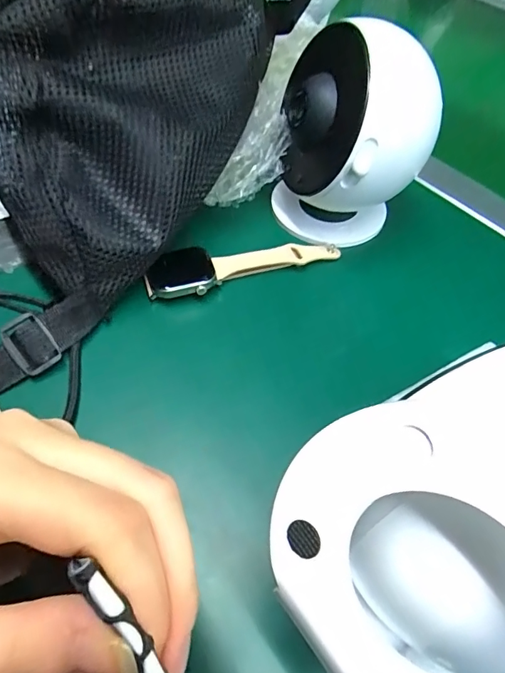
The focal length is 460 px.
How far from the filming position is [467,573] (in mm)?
111

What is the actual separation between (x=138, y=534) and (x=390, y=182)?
25.3 centimetres

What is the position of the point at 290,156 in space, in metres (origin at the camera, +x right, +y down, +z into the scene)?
(0.026, -0.121, 0.309)

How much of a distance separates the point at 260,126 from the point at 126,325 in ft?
0.550

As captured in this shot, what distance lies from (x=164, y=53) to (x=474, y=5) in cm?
67.5

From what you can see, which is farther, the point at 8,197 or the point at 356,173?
the point at 356,173

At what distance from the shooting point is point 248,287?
0.997ft

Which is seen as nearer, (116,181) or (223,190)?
(116,181)

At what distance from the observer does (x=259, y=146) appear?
0.319m

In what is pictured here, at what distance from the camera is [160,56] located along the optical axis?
10.65 inches

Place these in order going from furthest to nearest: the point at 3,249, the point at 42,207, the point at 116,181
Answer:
1. the point at 3,249
2. the point at 116,181
3. the point at 42,207

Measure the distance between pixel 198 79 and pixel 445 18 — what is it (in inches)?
26.94

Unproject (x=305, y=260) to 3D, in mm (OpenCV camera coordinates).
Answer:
(36, -51, 309)

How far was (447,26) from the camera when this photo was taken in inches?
29.95

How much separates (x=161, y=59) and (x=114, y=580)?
279mm

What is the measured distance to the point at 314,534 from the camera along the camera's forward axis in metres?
0.119

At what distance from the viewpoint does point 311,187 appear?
0.290 metres

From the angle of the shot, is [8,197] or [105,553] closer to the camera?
[105,553]

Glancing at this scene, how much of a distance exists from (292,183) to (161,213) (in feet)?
0.317

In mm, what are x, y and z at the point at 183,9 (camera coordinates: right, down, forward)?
(-40, -191, 269)

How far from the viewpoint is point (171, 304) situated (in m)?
0.287

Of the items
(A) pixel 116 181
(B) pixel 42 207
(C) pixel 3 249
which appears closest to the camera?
(B) pixel 42 207

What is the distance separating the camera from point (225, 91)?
0.301 metres
